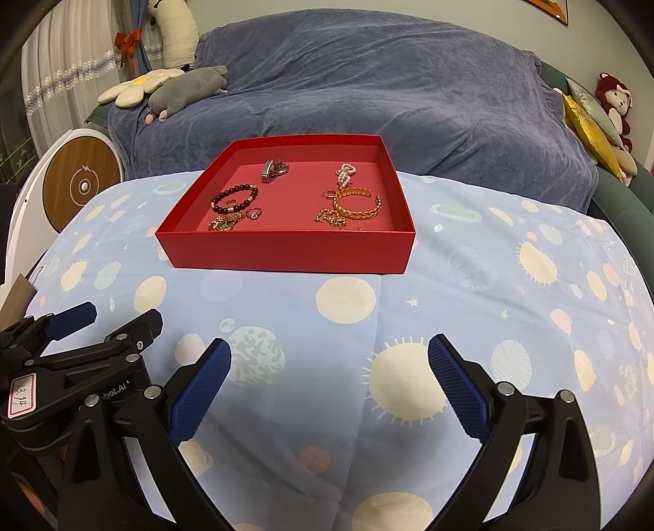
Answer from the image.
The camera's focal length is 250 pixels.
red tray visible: yes
